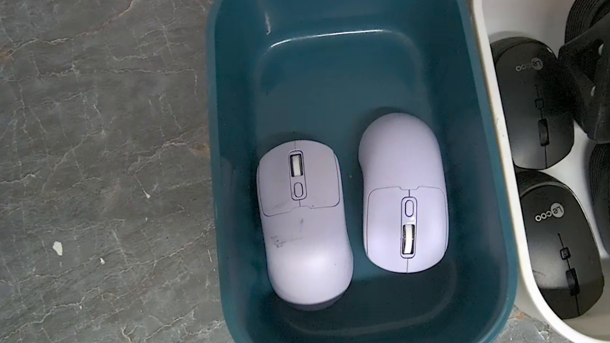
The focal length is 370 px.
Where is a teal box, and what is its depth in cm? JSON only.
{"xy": [341, 37], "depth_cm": 29.3}
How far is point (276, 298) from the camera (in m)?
0.259
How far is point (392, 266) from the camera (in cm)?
25.1
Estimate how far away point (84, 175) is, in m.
0.278
